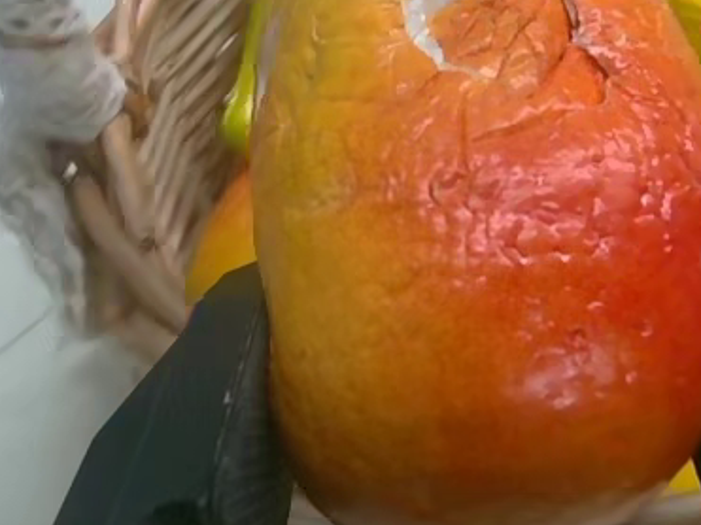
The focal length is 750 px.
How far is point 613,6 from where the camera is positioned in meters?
0.08

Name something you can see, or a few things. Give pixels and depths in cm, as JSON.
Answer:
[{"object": "wicker basket", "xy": [180, 8], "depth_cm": 18.9}, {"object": "orange-red mango", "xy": [495, 167], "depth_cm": 6.7}]

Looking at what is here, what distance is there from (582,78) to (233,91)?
15.2cm

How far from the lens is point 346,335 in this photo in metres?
0.07

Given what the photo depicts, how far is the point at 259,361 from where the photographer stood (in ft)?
0.24

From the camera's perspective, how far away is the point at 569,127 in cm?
6.8

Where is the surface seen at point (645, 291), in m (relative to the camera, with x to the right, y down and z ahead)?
(0.026, 0.003, 0.065)

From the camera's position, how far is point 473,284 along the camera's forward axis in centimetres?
6.5

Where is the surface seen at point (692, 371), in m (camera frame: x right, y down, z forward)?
(0.032, 0.010, 0.068)

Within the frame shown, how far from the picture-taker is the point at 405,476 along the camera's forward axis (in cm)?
6.8

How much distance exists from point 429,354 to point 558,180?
2.0 cm

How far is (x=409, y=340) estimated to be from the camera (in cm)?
6.5

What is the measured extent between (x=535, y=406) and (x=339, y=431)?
0.02 meters

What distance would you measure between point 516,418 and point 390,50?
0.04 metres

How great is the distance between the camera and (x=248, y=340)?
73 millimetres
